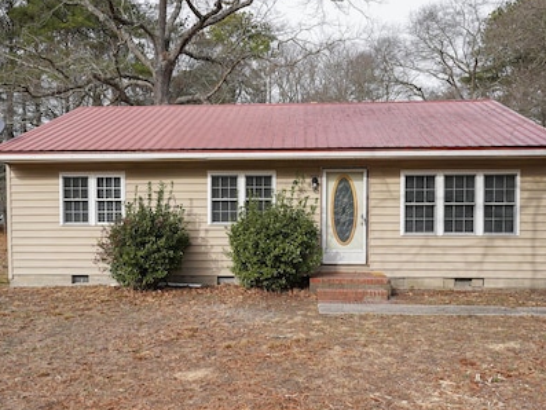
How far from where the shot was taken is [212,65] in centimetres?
2250

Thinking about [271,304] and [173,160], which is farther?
[173,160]

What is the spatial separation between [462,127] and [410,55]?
18696mm

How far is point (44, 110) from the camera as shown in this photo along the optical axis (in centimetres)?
2361

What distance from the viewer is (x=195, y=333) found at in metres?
5.84

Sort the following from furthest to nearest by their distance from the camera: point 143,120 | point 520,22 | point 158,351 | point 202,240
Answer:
point 520,22 → point 143,120 → point 202,240 → point 158,351

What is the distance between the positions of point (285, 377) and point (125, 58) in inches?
840

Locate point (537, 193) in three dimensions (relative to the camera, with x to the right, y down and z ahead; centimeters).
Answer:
(498, -21, 889)

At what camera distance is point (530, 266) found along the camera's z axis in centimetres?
895

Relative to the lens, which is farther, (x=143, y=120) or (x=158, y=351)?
(x=143, y=120)

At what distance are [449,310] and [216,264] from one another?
4.49m

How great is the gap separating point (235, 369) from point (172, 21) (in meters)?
17.4

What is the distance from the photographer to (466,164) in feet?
29.5

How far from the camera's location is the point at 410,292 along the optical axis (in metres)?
8.74

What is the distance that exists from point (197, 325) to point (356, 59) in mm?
23645

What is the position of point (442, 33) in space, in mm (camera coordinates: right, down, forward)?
(9084, -9151, 25830)

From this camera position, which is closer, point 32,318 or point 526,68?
point 32,318

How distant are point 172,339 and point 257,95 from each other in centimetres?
2022

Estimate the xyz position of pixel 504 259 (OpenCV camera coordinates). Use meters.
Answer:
(4.44, 1.05, 8.98)

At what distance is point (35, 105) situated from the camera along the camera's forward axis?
23.3 meters

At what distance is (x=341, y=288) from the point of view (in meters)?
8.36

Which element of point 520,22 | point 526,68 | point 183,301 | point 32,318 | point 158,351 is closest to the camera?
point 158,351

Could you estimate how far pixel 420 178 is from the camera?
361 inches
